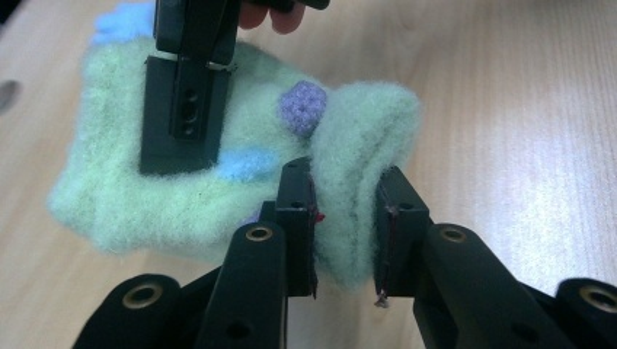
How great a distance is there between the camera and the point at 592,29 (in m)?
0.17

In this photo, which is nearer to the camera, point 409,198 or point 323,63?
point 409,198

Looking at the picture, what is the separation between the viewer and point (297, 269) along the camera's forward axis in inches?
2.92

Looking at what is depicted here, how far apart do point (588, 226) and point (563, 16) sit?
12.1 cm

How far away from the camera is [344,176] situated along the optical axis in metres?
0.09

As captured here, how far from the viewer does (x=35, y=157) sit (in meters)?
0.26

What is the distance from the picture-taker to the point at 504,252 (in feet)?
0.45

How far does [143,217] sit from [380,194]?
0.217 ft

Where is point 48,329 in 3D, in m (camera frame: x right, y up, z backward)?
(-0.153, -0.091, -0.185)

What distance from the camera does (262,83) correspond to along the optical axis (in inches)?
4.14

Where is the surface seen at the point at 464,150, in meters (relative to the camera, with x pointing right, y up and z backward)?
(0.079, 0.012, -0.159)

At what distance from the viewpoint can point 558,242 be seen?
132 millimetres

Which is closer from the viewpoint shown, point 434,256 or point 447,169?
point 434,256

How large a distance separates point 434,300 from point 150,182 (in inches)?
3.21

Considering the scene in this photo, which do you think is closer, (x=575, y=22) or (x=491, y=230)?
(x=491, y=230)

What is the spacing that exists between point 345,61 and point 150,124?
14.9 centimetres

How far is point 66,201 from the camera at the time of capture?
0.283 ft

